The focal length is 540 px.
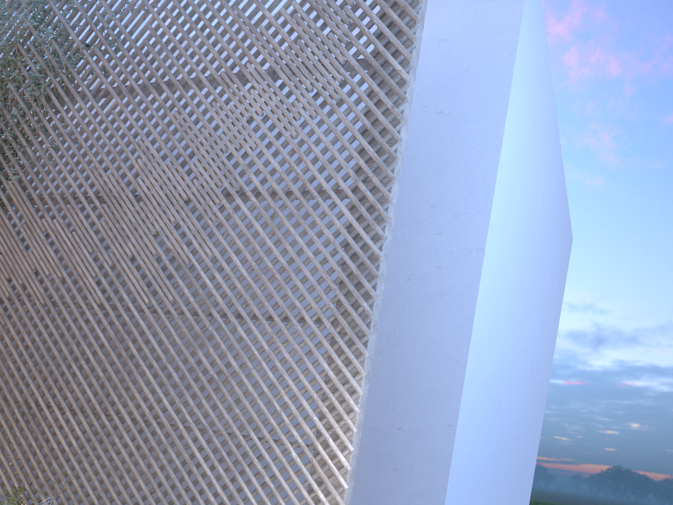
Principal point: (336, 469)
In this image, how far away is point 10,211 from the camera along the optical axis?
163 inches

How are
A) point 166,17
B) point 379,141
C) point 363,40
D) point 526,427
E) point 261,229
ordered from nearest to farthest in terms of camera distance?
point 379,141
point 261,229
point 166,17
point 363,40
point 526,427

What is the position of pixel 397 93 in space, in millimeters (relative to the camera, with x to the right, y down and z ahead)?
(351, -2155, 3092)

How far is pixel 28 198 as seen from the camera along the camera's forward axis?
4168 millimetres

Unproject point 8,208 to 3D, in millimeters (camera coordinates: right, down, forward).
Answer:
(-2508, -2004, 4139)

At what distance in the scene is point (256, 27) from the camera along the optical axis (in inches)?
138

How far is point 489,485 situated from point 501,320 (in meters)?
1.58

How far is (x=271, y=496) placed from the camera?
3.39 meters

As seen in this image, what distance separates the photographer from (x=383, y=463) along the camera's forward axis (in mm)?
4144

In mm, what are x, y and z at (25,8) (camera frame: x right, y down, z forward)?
(-2265, -3354, 3935)

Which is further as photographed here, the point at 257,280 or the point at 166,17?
the point at 166,17

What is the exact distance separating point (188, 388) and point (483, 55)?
10.5ft

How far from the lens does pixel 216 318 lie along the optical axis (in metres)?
3.48

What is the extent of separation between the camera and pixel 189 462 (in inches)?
139

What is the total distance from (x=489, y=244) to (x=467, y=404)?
1165 millimetres

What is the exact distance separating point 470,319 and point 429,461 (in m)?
1.06

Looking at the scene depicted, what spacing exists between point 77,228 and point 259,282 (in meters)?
1.45

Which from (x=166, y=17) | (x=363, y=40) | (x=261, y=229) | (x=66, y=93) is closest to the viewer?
(x=261, y=229)

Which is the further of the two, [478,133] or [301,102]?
[478,133]

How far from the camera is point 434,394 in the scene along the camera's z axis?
157 inches

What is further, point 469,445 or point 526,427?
point 526,427

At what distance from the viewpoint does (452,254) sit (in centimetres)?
396

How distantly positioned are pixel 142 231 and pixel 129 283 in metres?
0.36
